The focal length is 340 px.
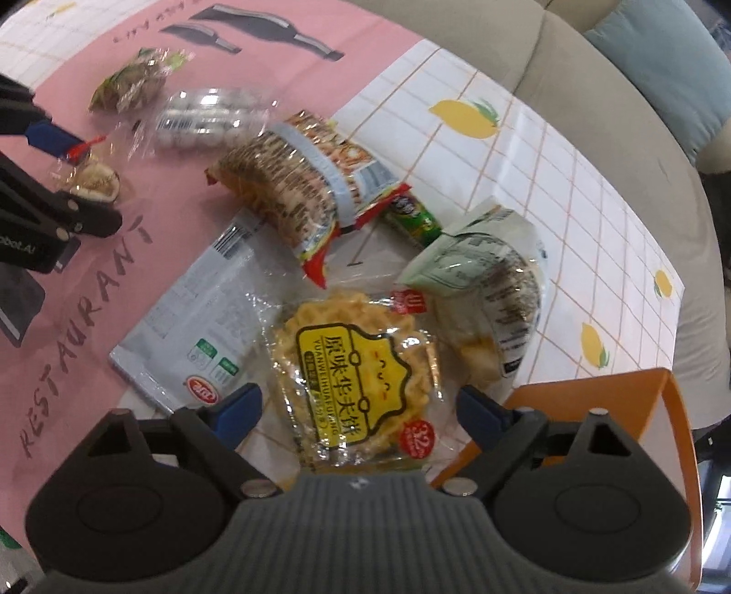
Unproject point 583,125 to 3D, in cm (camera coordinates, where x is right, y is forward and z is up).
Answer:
(30.5, 34.4, 24.7)

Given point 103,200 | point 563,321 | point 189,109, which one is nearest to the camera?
point 103,200

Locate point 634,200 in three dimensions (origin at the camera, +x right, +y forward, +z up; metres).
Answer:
(0.377, 0.341, 0.146)

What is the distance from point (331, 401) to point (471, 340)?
83mm

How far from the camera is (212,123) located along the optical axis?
0.595ft

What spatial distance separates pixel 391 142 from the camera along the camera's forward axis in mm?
232

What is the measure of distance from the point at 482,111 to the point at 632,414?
289 mm

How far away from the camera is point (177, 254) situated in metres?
0.17

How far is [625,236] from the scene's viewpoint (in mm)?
303

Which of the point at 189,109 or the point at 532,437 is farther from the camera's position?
the point at 189,109

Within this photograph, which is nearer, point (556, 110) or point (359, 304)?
point (359, 304)

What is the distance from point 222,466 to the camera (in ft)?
0.20

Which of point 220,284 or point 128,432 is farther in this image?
point 220,284

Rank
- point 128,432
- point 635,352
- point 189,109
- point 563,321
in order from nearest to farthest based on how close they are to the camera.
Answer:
1. point 128,432
2. point 189,109
3. point 563,321
4. point 635,352

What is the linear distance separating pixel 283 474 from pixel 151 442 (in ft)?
0.35

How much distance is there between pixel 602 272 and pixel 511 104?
199mm

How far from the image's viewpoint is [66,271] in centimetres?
15.0

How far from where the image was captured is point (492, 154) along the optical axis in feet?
0.85

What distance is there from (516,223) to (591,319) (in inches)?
5.92

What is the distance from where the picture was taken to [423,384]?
0.17 meters

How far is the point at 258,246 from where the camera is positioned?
17.8 cm

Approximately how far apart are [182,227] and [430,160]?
0.587ft

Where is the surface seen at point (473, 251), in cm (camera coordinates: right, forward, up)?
(5.6, 16.1, 2.7)
